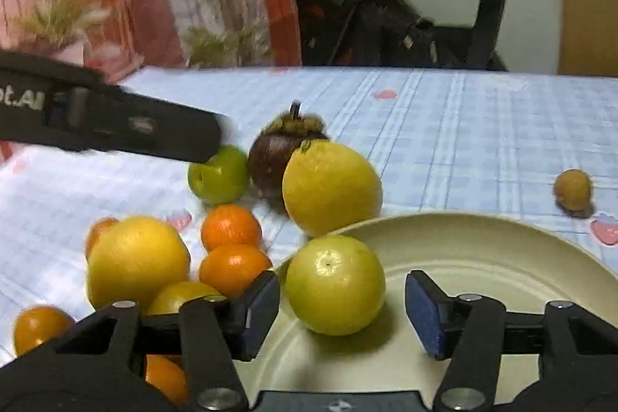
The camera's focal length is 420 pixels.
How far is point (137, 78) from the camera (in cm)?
61.8
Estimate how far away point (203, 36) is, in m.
1.017
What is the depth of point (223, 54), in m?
1.076
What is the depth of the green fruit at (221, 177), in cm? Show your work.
True size ≈ 4.1 cm
Edges: (194, 194), (246, 163)
Apparent size = √((246 − 194)² + (194 − 163)²) = 61 px
Depth = focal length × true size / apparent size = 420 × 4.1 / 61 = 28.2 cm
